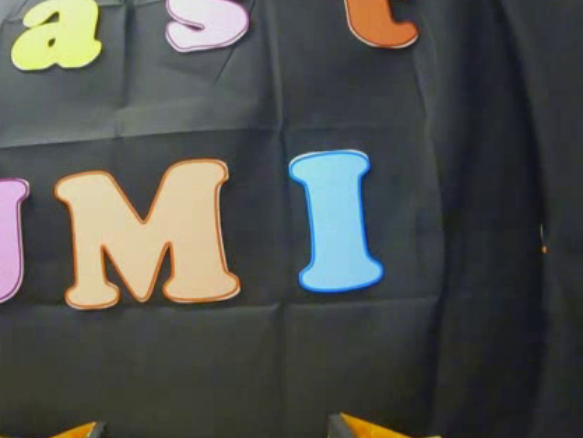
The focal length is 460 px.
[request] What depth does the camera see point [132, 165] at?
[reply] ~0.701 meters.
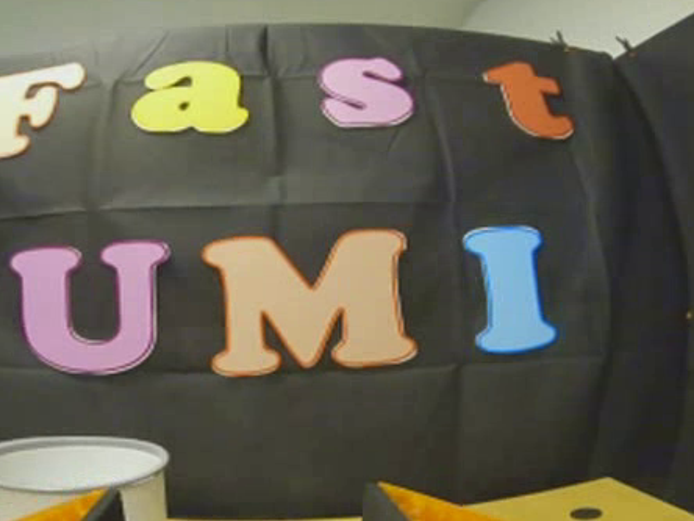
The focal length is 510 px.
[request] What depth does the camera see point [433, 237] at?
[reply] ~0.729 meters.
